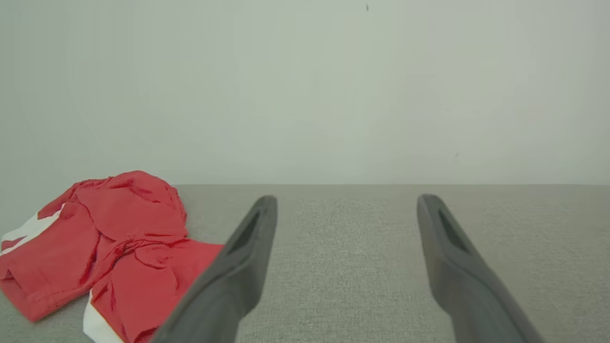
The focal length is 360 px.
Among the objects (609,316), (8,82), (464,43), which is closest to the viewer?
(609,316)

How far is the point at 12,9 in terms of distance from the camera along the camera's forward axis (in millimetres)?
600

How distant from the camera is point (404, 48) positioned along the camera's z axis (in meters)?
0.58

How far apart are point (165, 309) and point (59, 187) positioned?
580 mm

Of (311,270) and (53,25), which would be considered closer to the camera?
(311,270)

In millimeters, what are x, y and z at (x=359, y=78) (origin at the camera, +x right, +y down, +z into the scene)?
(94, -157, 598)

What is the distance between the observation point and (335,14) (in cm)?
56.8

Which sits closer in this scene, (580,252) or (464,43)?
(580,252)

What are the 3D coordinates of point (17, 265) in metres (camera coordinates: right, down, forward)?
(-0.264, 0.088, 0.336)

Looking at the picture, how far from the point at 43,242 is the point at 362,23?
514 mm

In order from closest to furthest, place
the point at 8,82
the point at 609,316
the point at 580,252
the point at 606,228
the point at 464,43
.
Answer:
the point at 609,316 < the point at 580,252 < the point at 606,228 < the point at 464,43 < the point at 8,82

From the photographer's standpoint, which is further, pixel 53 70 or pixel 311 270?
pixel 53 70

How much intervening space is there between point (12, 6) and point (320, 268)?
655 mm

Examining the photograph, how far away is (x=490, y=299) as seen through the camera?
0.07 metres

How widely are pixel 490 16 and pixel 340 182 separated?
377 millimetres

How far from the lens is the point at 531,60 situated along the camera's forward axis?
56.8 cm

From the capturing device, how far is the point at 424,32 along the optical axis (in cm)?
56.6

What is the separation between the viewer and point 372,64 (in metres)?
0.59

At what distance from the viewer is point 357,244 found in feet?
1.11

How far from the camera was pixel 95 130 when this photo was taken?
2.167 feet

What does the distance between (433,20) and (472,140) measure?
0.724 ft

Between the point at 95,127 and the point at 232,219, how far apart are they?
0.40 m

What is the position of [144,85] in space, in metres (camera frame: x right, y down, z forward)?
(-0.267, -0.143, 0.628)
